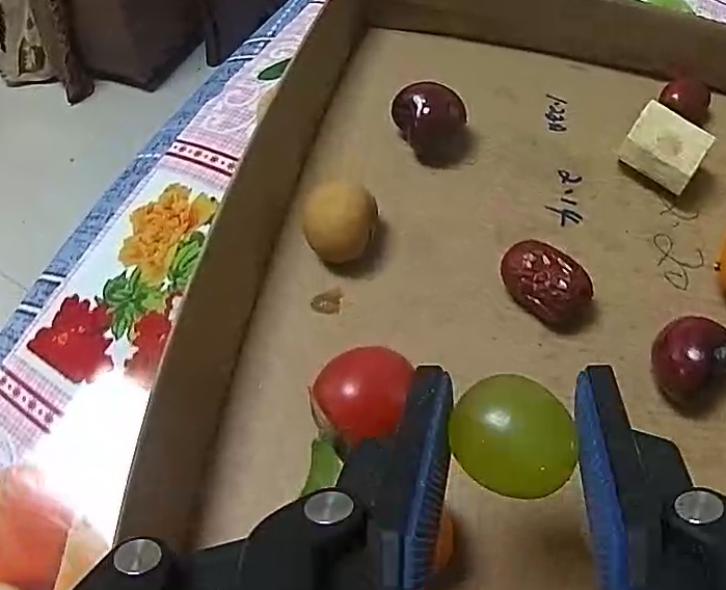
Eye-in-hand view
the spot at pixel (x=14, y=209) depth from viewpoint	1.32 metres
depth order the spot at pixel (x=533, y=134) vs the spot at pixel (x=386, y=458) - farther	the spot at pixel (x=533, y=134)
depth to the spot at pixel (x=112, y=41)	1.33 metres
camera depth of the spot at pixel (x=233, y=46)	1.42 metres
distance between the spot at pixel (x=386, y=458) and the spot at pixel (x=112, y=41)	1.50 metres
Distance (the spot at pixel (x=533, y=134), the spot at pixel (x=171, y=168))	0.15 metres
